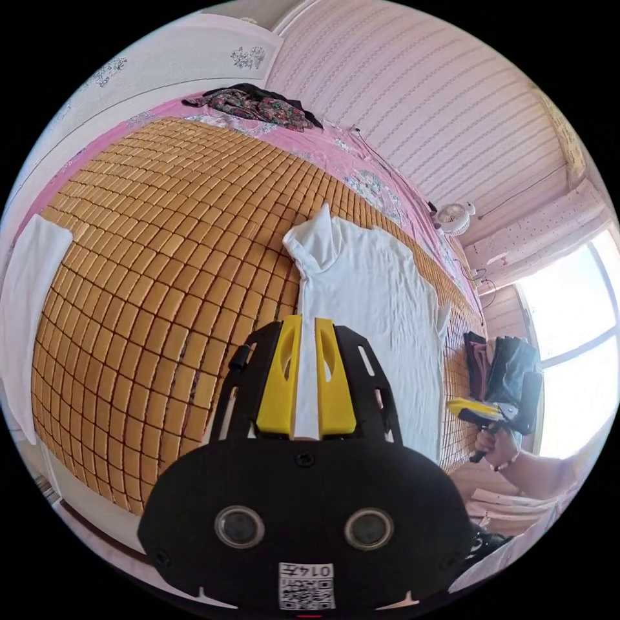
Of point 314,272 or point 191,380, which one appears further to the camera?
point 314,272

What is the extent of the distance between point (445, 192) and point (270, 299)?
6.086 ft

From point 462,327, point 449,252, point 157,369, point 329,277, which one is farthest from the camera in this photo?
point 449,252

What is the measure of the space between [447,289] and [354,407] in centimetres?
77.6

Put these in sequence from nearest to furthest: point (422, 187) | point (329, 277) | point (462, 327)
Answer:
point (329, 277) < point (462, 327) < point (422, 187)

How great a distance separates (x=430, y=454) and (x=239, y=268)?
1.795 feet

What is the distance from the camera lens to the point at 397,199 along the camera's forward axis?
0.672 meters

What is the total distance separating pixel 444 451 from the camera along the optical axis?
1.104 feet

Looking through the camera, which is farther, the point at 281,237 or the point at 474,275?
the point at 474,275

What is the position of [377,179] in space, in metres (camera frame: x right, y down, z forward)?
(0.292, -0.623, 0.655)

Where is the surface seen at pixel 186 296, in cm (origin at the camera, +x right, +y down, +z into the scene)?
(-14.8, -2.4, 18.2)

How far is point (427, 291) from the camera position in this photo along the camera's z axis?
470mm

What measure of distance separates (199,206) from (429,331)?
56.5cm

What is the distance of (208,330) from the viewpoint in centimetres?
18.4

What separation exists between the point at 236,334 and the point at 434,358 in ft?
1.506

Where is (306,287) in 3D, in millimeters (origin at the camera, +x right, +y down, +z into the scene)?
(-10, -42, 263)

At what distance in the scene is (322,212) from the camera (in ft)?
0.970

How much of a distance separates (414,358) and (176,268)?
0.453m

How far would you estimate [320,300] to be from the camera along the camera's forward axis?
0.272 meters

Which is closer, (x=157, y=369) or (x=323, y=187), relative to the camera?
(x=157, y=369)

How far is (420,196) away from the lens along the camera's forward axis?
1.017 m

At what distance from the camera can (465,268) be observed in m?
0.999

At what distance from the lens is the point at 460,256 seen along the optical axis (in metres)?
1.040
